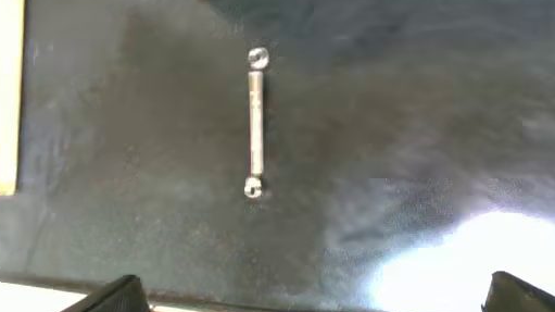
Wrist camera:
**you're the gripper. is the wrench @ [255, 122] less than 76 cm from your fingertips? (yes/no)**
yes

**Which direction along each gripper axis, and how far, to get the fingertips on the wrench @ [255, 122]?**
left 9.0 cm; down 8.1 cm; forward 36.1 cm

